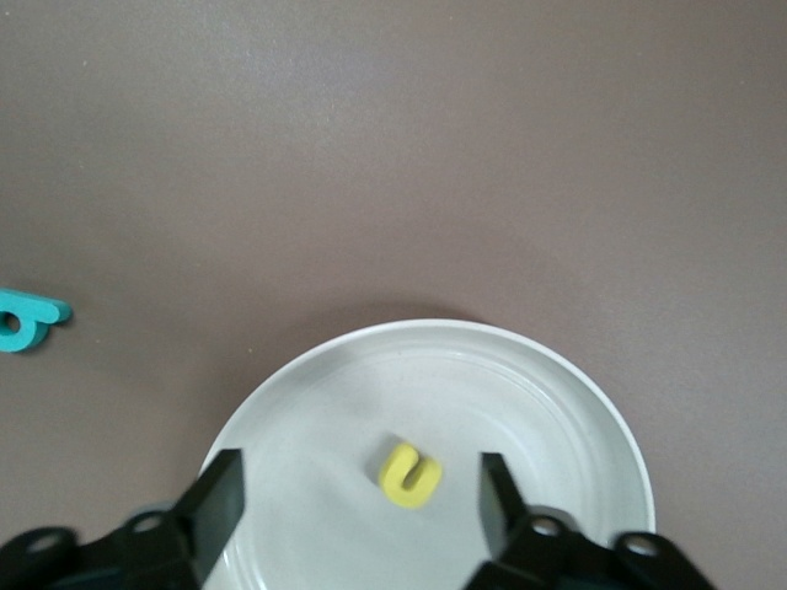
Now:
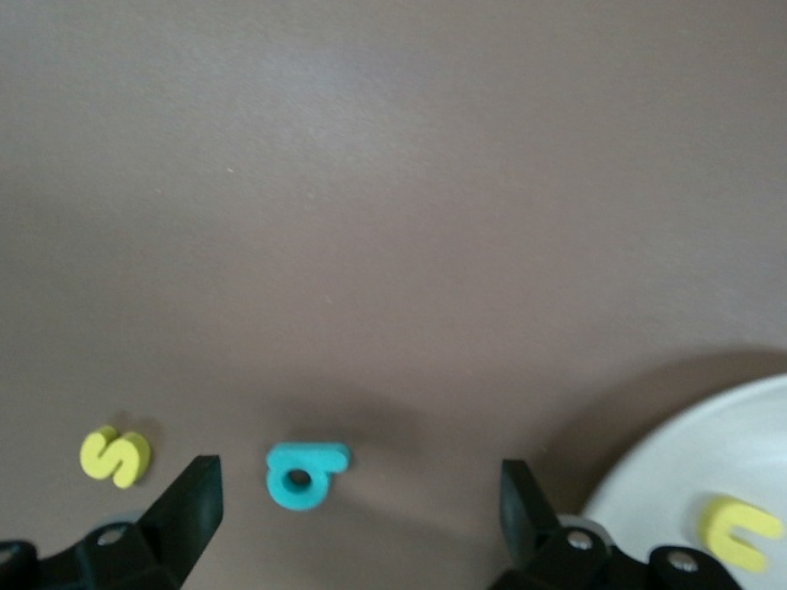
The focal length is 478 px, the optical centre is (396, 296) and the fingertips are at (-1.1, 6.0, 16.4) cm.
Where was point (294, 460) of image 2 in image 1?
[7, 304]
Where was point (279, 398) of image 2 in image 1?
[12, 247]
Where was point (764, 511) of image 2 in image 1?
[432, 462]
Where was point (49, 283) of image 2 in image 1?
out of view
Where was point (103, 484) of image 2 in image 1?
out of view
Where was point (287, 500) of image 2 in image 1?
out of view
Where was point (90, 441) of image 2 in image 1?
out of view
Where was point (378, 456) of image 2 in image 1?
[98, 321]
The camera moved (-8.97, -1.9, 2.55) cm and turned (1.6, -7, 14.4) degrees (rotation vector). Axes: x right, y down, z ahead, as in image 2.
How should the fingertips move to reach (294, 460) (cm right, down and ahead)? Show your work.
Same point in image 1: (7, 304)
Lens distortion: small
Corrected for the turn = (7, 304) rotated by (-1.6, 7, -14.4) degrees = (108, 398)
Shift in x = 108 − 294 = -186 px
Pixels from centre = 108 − 396 = -288 px
Depth = (focal length × move right − pixels from centre × move ahead) / shift = (478 × (-8.97) − (-288) × 2.55) / (-186) = (-4287.66 − (-734.4)) / (-186) = -3553.26 / (-186) = 19.1 cm
Right of the camera = (x − centre x) × depth / focal length = (294 − 396) × 19.1 / 478 = -4.1 cm
Down from the camera = (y − centre y) × depth / focal length = (460 − 296) × 19.1 / 478 = 6.6 cm
From the fingertips = (right, down, depth) − fingertips = (-4.1, 6.6, 19.1) − (-1.1, 6.0, 16.4) = (-3.0, 0.6, 2.7) cm
Between the fingers? no
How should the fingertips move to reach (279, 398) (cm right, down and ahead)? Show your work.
Same point in image 1: (12, 247)
Lens distortion: small
Corrected for the turn = (12, 247) rotated by (-1.6, 7, -14.4) degrees = (101, 346)
Shift in x = 101 − 279 = -178 px
Pixels from centre = 101 − 396 = -295 px
Depth = (focal length × move right − pixels from centre × move ahead) / shift = (478 × (-8.97) − (-295) × 2.55) / (-178) = (-4287.66 − (-752.25)) / (-178) = -3535.41 / (-178) = 19.9 cm
Right of the camera = (x − centre x) × depth / focal length = (279 − 396) × 19.9 / 478 = -4.9 cm
Down from the camera = (y − centre y) × depth / focal length = (398 − 296) × 19.9 / 478 = 4.2 cm
From the fingertips = (right, down, depth) − fingertips = (-4.9, 4.2, 19.9) − (-1.1, 6.0, 16.4) = (-3.8, -1.8, 3.5) cm
Between the fingers? no
